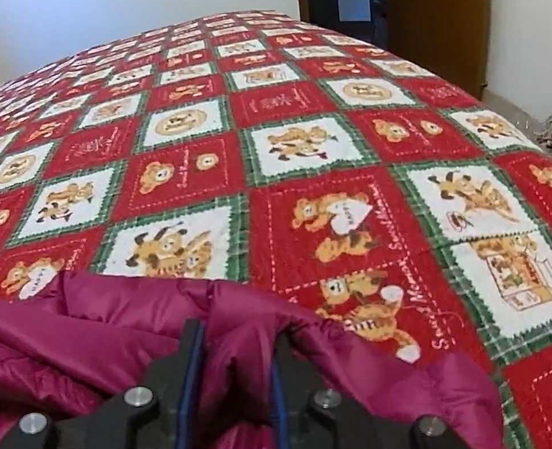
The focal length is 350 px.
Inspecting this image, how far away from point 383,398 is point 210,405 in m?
0.056

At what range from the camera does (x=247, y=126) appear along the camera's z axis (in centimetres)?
28.7

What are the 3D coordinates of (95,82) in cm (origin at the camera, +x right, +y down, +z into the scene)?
(-30.9, -25.6, 51.8)

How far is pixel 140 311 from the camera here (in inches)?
5.10

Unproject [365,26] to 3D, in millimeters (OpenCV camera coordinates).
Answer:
(1081, -2257, 3455)

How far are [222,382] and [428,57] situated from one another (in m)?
2.500

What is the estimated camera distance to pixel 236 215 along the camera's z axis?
0.651ft

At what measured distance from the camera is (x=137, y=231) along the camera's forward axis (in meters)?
0.197

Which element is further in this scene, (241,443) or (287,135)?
(287,135)

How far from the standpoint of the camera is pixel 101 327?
115mm

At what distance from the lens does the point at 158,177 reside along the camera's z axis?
240mm

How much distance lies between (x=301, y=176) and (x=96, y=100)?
0.351 metres

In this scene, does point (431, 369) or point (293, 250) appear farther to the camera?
point (293, 250)

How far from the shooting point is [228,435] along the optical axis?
101 mm

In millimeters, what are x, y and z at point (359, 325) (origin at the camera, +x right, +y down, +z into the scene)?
(36, 42, 141)

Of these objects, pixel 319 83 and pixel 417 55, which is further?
pixel 417 55

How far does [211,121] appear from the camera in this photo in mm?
304

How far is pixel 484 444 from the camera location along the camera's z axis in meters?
0.079

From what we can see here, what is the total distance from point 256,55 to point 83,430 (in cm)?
52.3

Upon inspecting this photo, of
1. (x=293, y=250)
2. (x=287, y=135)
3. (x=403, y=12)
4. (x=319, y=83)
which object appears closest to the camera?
(x=293, y=250)

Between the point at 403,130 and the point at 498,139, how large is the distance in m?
0.090

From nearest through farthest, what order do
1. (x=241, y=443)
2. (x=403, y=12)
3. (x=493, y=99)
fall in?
(x=241, y=443) → (x=493, y=99) → (x=403, y=12)

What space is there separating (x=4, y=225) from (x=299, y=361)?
26.1 centimetres
